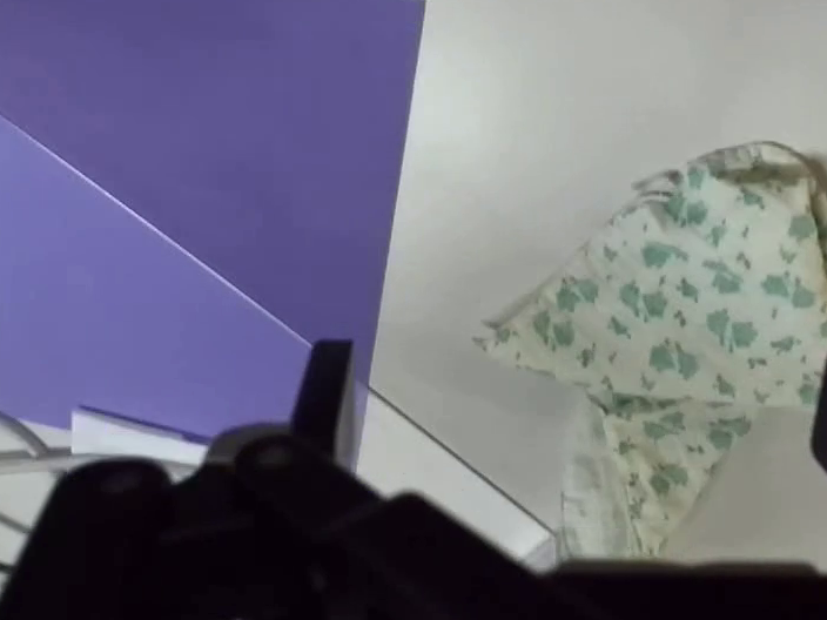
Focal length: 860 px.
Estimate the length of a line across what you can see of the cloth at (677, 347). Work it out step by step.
True size ≈ 15.0 cm
Endpoints: (584, 245), (749, 426)
Apparent size = √((749 - 584)² + (426 - 245)²) = 245 px
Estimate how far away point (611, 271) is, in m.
0.486
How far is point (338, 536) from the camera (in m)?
0.092
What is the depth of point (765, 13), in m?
0.432
